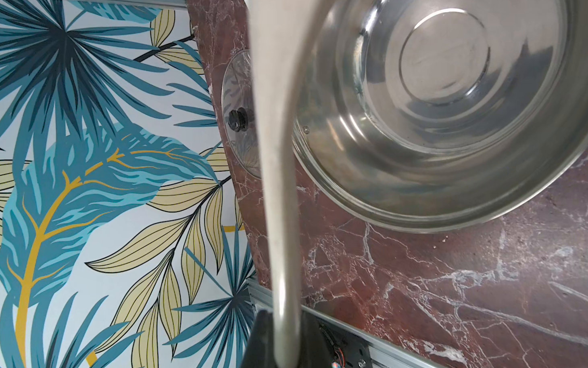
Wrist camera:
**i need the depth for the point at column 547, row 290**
approximately 27.0 cm

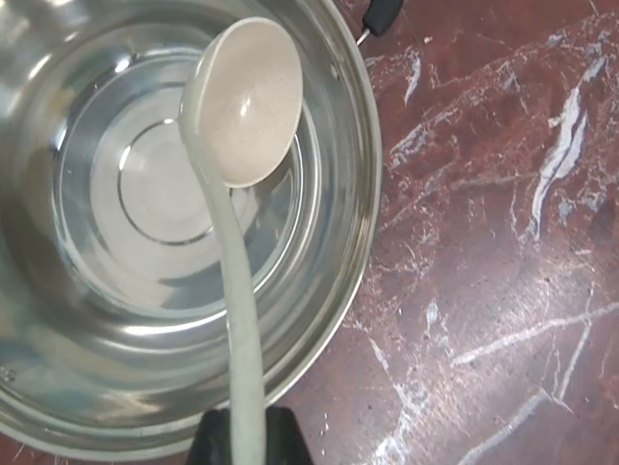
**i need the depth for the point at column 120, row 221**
approximately 32.6 cm

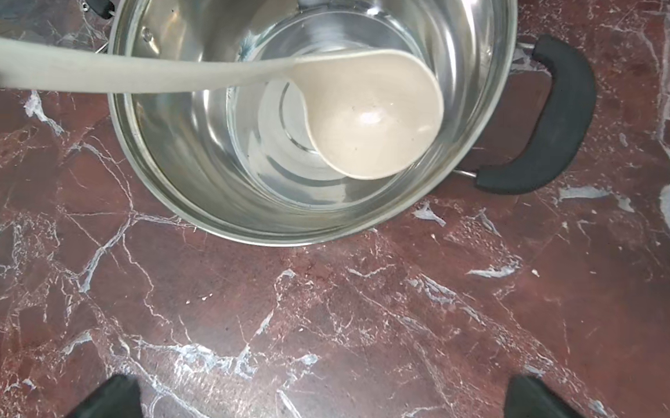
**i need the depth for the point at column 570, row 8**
approximately 32.6 cm

